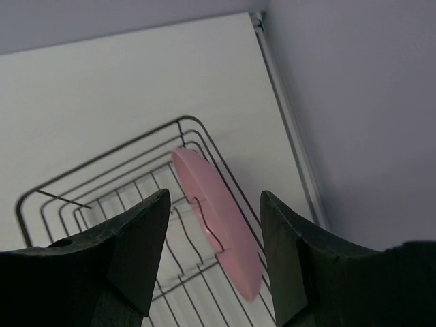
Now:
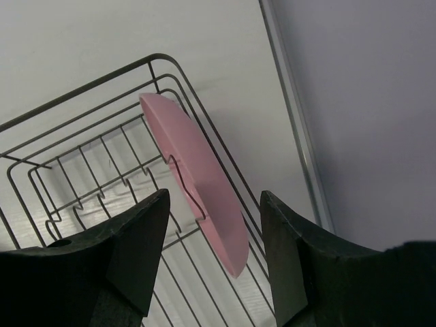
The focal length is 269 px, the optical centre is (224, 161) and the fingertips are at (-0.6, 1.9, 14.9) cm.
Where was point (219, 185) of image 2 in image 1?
[234, 220]
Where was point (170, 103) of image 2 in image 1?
[193, 152]
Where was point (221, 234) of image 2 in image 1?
[236, 264]
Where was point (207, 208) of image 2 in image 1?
[225, 242]
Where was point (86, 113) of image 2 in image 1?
[124, 163]
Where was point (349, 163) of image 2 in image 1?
[350, 201]
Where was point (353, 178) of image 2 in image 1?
[355, 215]
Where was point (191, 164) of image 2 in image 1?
[210, 201]
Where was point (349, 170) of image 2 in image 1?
[352, 208]
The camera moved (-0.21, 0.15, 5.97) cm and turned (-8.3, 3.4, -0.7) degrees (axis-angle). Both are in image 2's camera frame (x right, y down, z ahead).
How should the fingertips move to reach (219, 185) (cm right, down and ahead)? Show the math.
Same point in image 1: (234, 220)
Lens distortion: small
Corrected for the turn = (234, 220) rotated by (8.3, -3.4, 0.7) degrees = (217, 180)
Disparity in y = 180 - 185 = -5 px, too small to triangulate
Estimated depth ≈ 18.1 cm
Right of the camera = (x - centre x) * depth / focal length = (219 - 224) * 18.1 / 269 = -0.3 cm
Down from the camera = (y - centre y) * depth / focal length = (185 - 161) * 18.1 / 269 = 1.6 cm
Offset = (right, down, depth) - fingertips = (-0.3, 1.6, 18.1) - (-0.6, 1.9, 14.9) = (0.3, -0.3, 3.2) cm
Between the fingers? no
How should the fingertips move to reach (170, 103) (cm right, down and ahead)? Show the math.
Same point in image 1: (193, 152)
Lens distortion: small
Corrected for the turn = (193, 152) rotated by (8.3, -3.4, 0.7) degrees = (176, 112)
Disparity in y = 112 - 103 = 9 px, too small to triangulate
Estimated depth ≈ 20.8 cm
Right of the camera = (x - centre x) * depth / focal length = (170 - 224) * 20.8 / 269 = -4.2 cm
Down from the camera = (y - centre y) * depth / focal length = (103 - 161) * 20.8 / 269 = -4.5 cm
Offset = (right, down, depth) - fingertips = (-4.2, -4.5, 20.8) - (-0.6, 1.9, 14.9) = (-3.6, -6.4, 5.9) cm
Between the fingers? no
